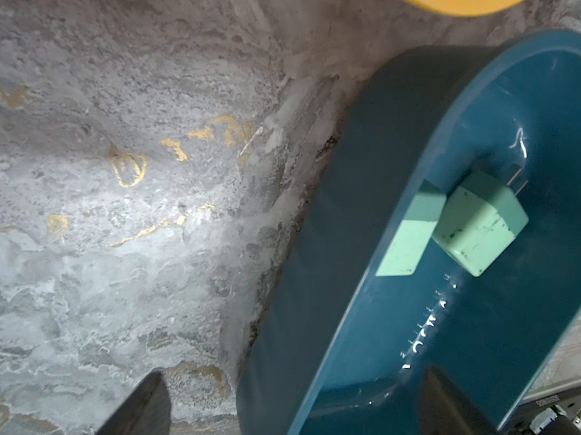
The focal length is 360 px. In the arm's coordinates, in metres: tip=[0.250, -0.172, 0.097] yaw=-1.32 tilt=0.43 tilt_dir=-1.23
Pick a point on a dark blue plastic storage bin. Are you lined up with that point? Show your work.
Dark blue plastic storage bin: at (535, 102)
Spot straight below the gripper: (221, 223)
Gap right in the picture ≈ 0.164 m
Gap up in the picture ≈ 0.040 m
Picture right, in the arm's axes = (cos(yaw), sin(yaw)) = (cos(-1.32), sin(-1.32)) = (0.248, -0.969)
Picture up, in the arm's axes = (-sin(yaw), cos(yaw)) = (0.969, 0.248)
Move = gap right × picture right + gap up × picture up = 0.164 × (0.248, -0.969) + 0.040 × (0.969, 0.248) = (0.079, -0.149) m
Goal = tip + move = (0.250, -0.172) + (0.079, -0.149) = (0.329, -0.321) m
Length of the move = √(0.079² + (-0.149)²) = 0.169 m
Lined up (within 0.02 m)? 0.169 ≥ 0.02, so no
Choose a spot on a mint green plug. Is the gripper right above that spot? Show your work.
Mint green plug: at (482, 222)
Spot straight below the gripper: (221, 223)
Gap right in the picture ≈ 0.132 m
Gap up in the picture ≈ -0.016 m
Picture right, in the arm's axes = (cos(yaw), sin(yaw)) = (cos(-1.32), sin(-1.32)) = (0.248, -0.969)
Picture up, in the arm's axes = (-sin(yaw), cos(yaw)) = (0.969, 0.248)
Move = gap right × picture right + gap up × picture up = 0.132 × (0.248, -0.969) + (-0.016) × (0.969, 0.248) = (0.017, -0.132) m
Goal = tip + move = (0.250, -0.172) + (0.017, -0.132) = (0.267, -0.304) m
Length of the move = √(0.017² + (-0.132)²) = 0.133 m
Lined up (within 0.02 m)? 0.133 ≥ 0.02, so no
